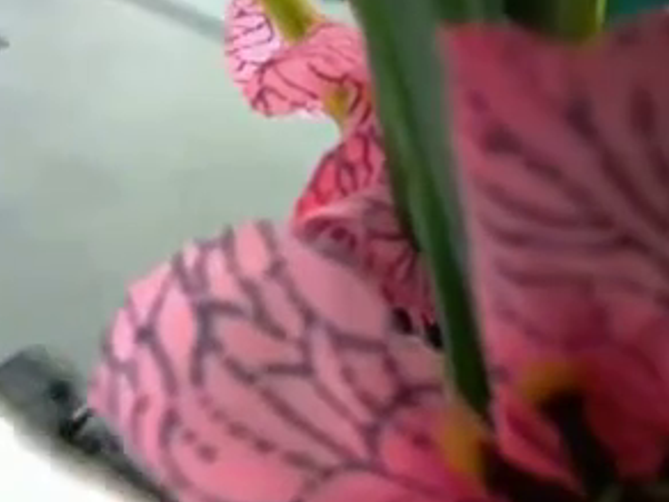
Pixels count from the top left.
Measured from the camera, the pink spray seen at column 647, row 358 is 5.8 centimeters away.
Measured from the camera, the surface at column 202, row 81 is 273.2 centimeters away.
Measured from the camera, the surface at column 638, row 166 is 5.6 centimeters away.
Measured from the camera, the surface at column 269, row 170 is 235.4 centimeters away.
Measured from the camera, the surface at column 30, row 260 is 199.2 centimeters away.
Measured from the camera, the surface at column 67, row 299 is 189.7 centimeters away.
